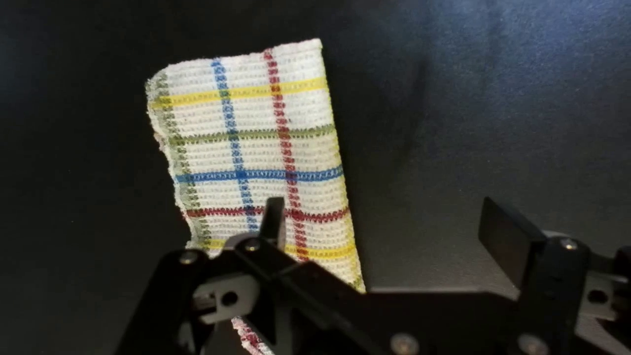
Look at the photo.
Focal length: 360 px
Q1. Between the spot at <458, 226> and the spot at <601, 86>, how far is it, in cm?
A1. approximately 11.9 cm

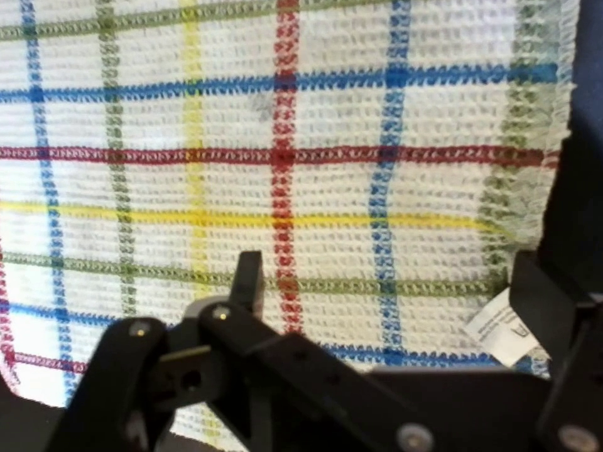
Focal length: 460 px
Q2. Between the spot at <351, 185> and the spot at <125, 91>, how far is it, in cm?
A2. approximately 11.2 cm

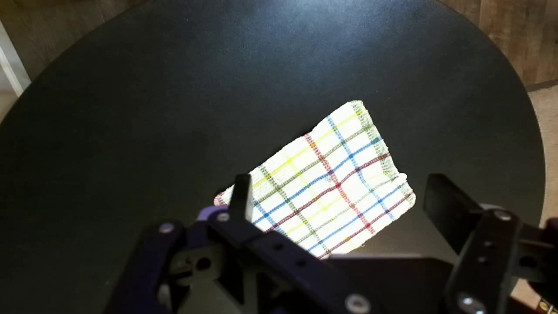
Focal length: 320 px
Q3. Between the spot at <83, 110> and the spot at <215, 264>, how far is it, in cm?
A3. approximately 40.6 cm

